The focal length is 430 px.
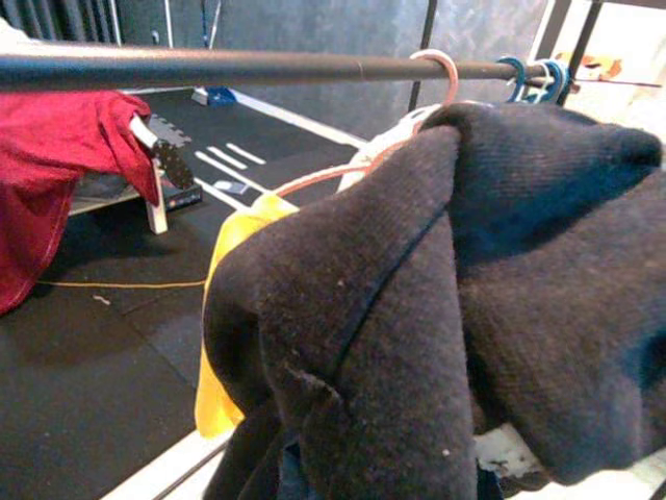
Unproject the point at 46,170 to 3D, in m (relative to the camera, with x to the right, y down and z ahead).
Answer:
(-0.675, -0.180, 0.976)

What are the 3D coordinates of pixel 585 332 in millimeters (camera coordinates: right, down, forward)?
(38, 13, 63)

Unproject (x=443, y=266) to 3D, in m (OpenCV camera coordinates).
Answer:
(0.016, 0.003, 0.061)

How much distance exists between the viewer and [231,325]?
0.089 meters

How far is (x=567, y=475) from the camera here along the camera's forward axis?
0.064 meters

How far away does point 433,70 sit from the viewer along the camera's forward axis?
379 millimetres

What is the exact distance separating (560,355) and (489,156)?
0.106ft

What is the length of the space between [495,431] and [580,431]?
0.012 metres

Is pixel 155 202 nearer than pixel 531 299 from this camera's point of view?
No

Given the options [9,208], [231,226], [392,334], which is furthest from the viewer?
[9,208]

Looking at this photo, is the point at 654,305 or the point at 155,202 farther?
the point at 155,202

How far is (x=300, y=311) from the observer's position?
0.065 m

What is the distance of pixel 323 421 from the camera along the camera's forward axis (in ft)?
0.207

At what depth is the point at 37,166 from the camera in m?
0.973

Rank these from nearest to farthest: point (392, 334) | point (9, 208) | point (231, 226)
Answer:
1. point (392, 334)
2. point (231, 226)
3. point (9, 208)

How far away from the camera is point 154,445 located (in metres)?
0.840

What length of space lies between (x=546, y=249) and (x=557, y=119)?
0.080 feet

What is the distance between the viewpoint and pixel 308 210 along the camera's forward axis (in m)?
0.073

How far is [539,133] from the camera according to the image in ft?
0.228

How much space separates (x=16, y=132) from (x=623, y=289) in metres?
1.258

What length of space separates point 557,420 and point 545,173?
0.125 feet
